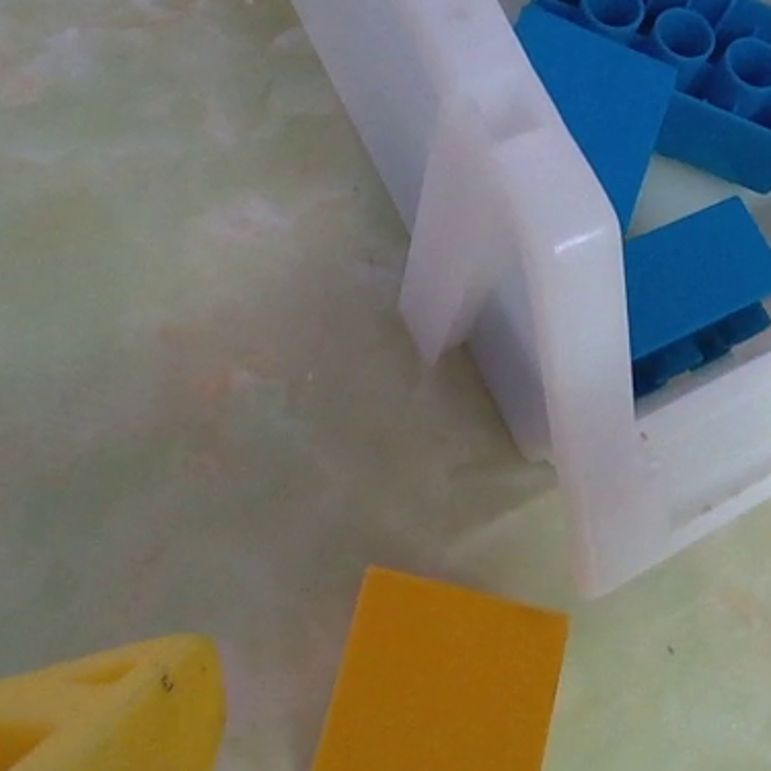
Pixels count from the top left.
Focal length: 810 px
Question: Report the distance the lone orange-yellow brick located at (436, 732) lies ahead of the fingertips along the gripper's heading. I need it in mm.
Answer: 6 millimeters

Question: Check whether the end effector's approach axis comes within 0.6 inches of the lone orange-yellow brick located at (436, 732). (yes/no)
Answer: no

